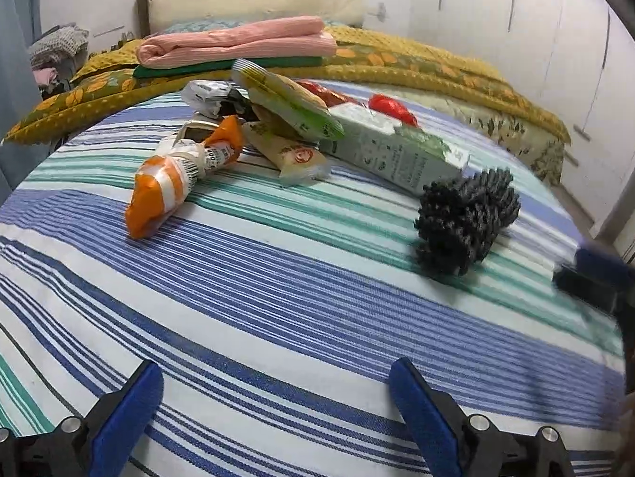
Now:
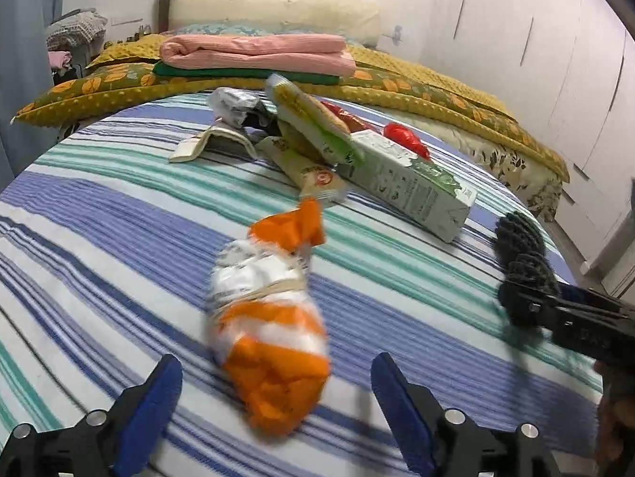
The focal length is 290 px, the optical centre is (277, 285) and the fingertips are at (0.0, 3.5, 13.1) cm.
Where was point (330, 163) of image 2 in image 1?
[310, 141]
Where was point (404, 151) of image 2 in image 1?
[387, 120]
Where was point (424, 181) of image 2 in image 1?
[410, 147]
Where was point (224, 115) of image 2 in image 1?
[200, 108]
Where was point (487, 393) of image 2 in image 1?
[494, 367]
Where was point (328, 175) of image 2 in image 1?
[307, 152]
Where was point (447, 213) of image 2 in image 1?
[438, 178]
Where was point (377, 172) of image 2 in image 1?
[360, 144]
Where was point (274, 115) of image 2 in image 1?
[248, 100]
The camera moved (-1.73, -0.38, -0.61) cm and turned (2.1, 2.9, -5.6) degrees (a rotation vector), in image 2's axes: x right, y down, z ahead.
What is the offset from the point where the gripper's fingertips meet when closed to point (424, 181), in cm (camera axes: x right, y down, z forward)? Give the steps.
Match in image 1: (410, 147)
Lens distortion: significant, but it mostly cancels in the depth
With the camera's turn undone = (410, 147) rotated by (-2.1, -2.9, 5.6) degrees = (402, 175)
Shift in x = 402 - 424 = -22 px
Pixels from centre = 402 - 277 = 125 px
Depth = (focal length * move right - pixels from centre * move ahead) / shift = (290 * (-1.73) - 125 * (-0.61)) / (-22) = (-501.7 - (-76.25)) / (-22) = -425.45 / (-22) = 19.3 cm
Right of the camera ≈ 11.4 cm
Down from the camera ≈ -8.1 cm
From the fingertips = (right, down, depth) - fingertips = (11.4, -8.1, 19.3) - (0.0, 3.5, 13.1) = (11.4, -11.6, 6.2) cm
Would the fingertips close on that exact spot? no
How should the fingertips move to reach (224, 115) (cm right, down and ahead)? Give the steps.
Match in image 1: (200, 108)
Lens distortion: too large to triangulate
Depth ≈ 22.3 cm
Right of the camera ≈ -4.7 cm
Down from the camera ≈ -15.1 cm
From the fingertips = (right, down, depth) - fingertips = (-4.7, -15.1, 22.3) - (0.0, 3.5, 13.1) = (-4.7, -18.6, 9.2) cm
Would the fingertips close on that exact spot? no
